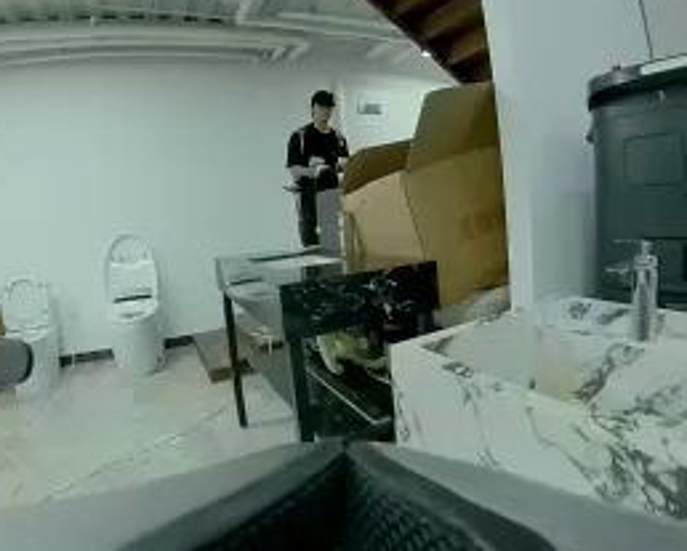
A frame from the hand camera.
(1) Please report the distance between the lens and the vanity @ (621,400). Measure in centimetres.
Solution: about 60.5 centimetres
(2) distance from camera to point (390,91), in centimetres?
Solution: about 379.6 centimetres
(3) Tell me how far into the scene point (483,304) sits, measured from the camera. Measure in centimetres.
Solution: about 140.5 centimetres
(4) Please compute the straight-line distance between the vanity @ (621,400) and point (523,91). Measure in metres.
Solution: about 0.874 metres
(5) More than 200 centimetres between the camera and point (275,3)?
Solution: yes
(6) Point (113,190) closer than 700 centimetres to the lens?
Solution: yes
